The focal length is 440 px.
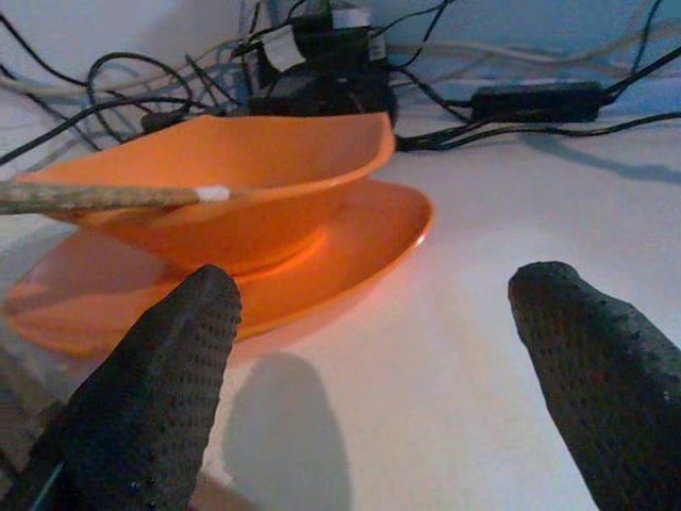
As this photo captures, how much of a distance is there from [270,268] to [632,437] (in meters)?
0.191

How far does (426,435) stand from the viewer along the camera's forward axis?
0.144 metres

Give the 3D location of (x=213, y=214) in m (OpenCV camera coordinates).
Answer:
(-0.051, -0.016, 0.166)

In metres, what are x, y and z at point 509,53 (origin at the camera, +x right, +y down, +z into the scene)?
(0.188, -0.230, 0.485)

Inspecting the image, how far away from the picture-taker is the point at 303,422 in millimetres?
156

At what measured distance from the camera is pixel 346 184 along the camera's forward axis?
0.190m

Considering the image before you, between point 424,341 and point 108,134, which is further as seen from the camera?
point 108,134

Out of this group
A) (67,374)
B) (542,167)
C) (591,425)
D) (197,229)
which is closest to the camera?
(591,425)

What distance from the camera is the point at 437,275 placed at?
22.3 centimetres

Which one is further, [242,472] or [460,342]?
[460,342]

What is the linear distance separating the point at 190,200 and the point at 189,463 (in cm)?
11.1

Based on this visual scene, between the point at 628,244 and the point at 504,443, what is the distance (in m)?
0.154

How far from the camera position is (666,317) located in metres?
0.179

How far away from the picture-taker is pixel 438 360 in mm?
172

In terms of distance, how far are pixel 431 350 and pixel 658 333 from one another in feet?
0.380

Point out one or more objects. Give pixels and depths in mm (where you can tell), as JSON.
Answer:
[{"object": "orange plate", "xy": [351, 241], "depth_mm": 250}, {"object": "white tabletop", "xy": [469, 213]}, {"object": "orange bowl", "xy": [229, 175], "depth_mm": 307}]

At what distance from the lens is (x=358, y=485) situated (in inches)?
5.23

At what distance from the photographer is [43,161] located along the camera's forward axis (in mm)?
438
